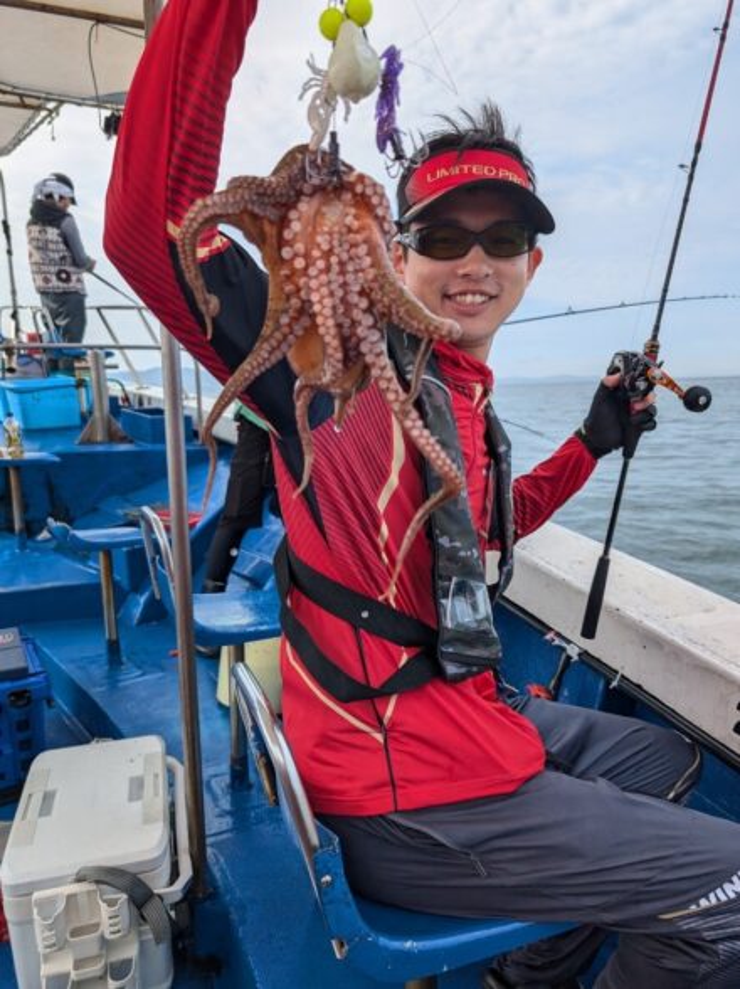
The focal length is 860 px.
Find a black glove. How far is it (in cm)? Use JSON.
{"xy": [614, 423], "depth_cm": 101.7}
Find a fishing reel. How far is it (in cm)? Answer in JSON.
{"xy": [651, 377], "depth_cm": 101.5}
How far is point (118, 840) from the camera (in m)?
0.832
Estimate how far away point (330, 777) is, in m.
0.712
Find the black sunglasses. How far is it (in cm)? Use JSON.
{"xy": [466, 239], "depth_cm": 75.9}
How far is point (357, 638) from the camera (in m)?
0.712
